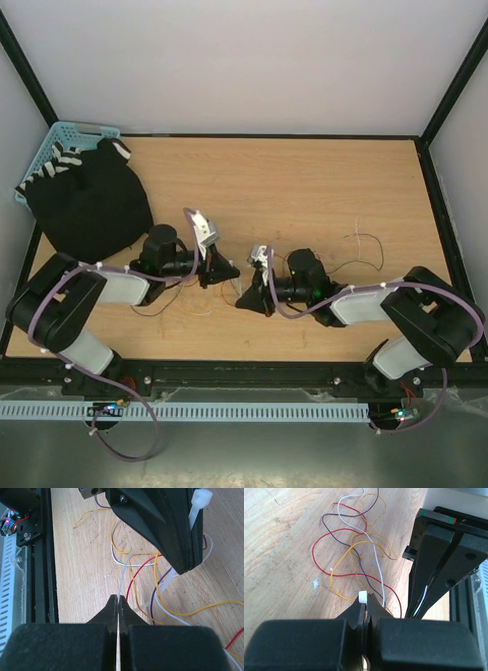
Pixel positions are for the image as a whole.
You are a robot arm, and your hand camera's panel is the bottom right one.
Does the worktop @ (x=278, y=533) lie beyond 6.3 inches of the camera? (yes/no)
yes
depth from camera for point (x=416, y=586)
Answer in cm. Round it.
15 centimetres
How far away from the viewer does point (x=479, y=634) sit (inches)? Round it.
11 inches
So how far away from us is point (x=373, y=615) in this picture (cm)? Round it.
9 centimetres
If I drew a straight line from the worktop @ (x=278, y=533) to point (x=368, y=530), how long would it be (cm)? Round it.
16 centimetres
